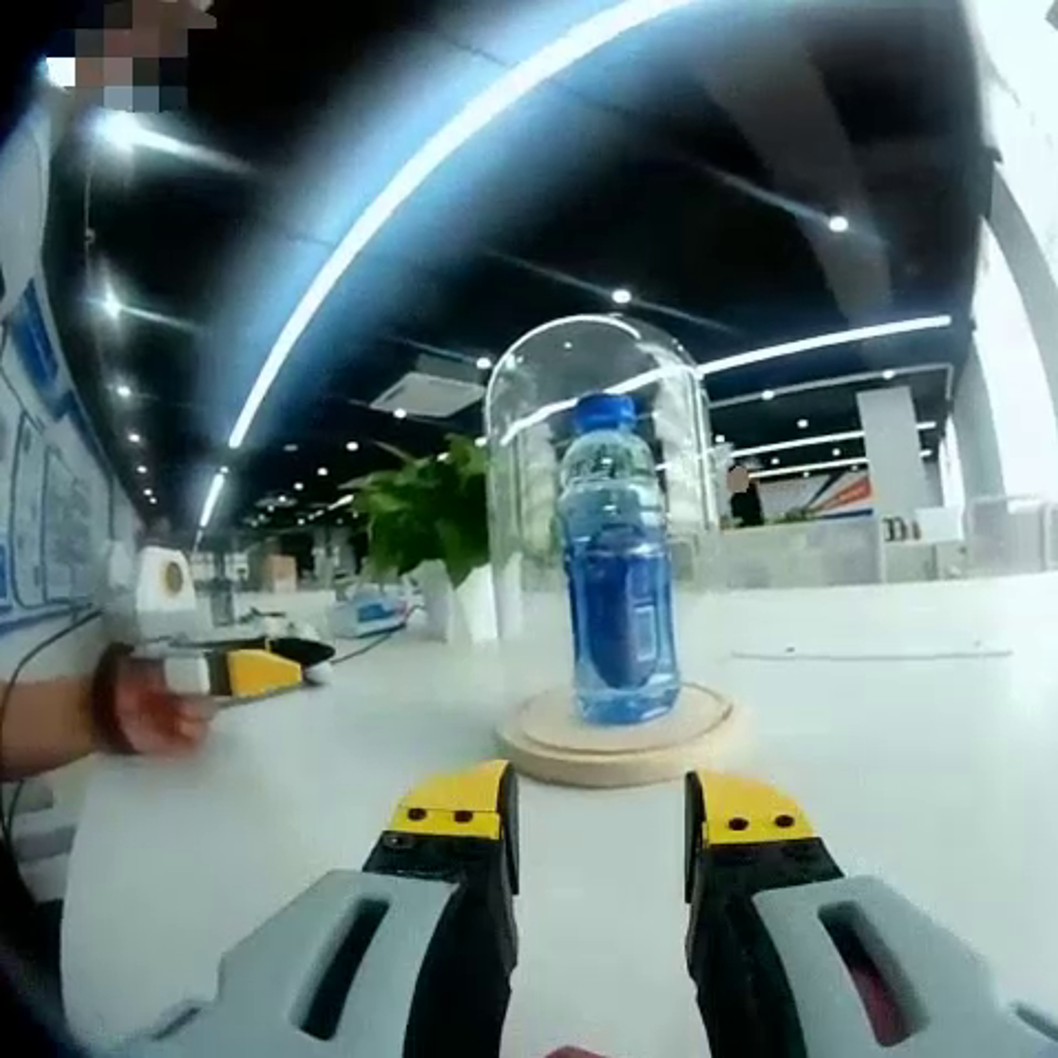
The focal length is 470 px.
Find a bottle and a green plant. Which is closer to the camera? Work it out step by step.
Bottle: at (610, 506), depth ≈ 27.6 cm
Green plant: at (422, 506), depth ≈ 60.0 cm
Comparison: 27.6 < 60.0
Closer to the camera: bottle
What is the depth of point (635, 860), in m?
0.153
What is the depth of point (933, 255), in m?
2.272
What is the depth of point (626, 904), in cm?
12.5
